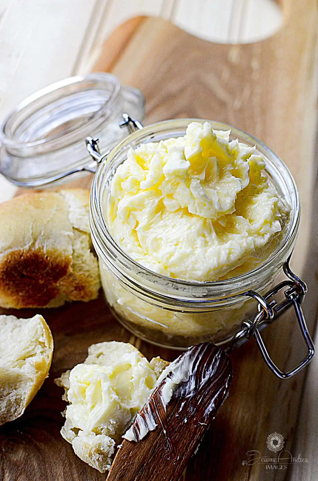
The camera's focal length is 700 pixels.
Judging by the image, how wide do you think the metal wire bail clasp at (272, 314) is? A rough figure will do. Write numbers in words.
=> one inch
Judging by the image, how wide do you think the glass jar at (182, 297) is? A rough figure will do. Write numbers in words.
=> four inches
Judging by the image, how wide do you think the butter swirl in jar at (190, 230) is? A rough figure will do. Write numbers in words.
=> three inches
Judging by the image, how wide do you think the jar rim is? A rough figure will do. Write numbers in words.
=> four inches
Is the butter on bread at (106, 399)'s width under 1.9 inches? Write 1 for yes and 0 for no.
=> 1
